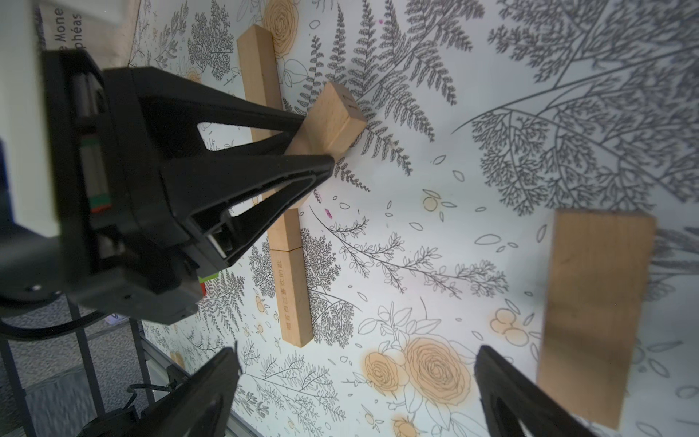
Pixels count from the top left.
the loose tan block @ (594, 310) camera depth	9cm.
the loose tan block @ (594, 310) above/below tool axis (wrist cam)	Up: 2cm.
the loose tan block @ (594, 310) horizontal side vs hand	Right.
